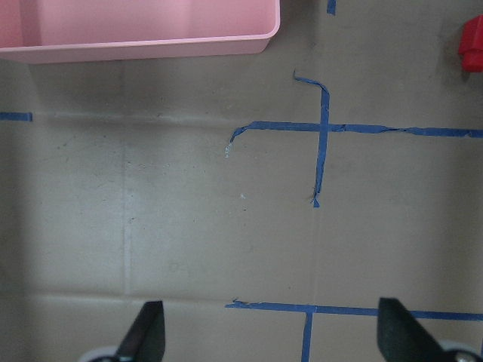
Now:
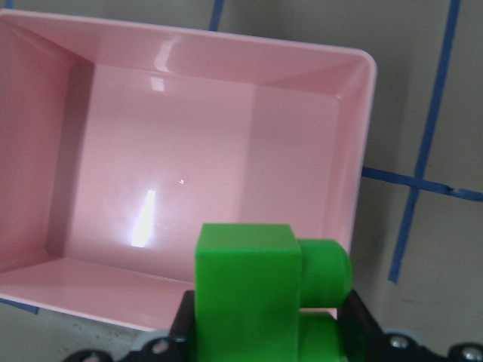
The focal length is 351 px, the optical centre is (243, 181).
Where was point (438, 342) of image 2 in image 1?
[378, 59]
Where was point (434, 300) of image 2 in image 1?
[369, 23]
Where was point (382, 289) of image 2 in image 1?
[325, 24]
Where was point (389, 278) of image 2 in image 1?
[328, 10]
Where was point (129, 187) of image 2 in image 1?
out of view
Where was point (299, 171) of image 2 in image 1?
out of view
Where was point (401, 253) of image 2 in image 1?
out of view
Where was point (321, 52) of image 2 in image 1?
out of view
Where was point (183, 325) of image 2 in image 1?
on the gripper
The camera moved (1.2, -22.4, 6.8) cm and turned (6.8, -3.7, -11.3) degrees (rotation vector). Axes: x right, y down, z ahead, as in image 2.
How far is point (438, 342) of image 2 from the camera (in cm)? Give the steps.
Match in image 1: (378, 59)
Lens distortion: small
With the camera's turn undone = (378, 59) rotated by (-6.8, 3.7, 11.3) degrees = (418, 132)
Disparity in y = 132 - 342 = -210 px
Pixels from centre = 132 - 181 = -49 px
Depth = (focal length * move down - pixels from centre * move ahead) / disparity = (351 * (-22.4) - (-49) * 6.8) / (-210) = (-7862.4 - (-333.2)) / (-210) = -7529.2 / (-210) = 35.9 cm
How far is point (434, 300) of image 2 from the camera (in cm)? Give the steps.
Match in image 1: (369, 23)
Lens distortion: small
With the camera's turn undone = (369, 23) rotated by (-6.8, 3.7, 11.3) degrees = (414, 96)
Disparity in y = 96 - 300 = -204 px
Pixels from centre = 96 - 181 = -85 px
Depth = (focal length * move down - pixels from centre * move ahead) / disparity = (351 * (-22.4) - (-85) * 6.8) / (-204) = (-7862.4 - (-578)) / (-204) = -7284.4 / (-204) = 35.7 cm
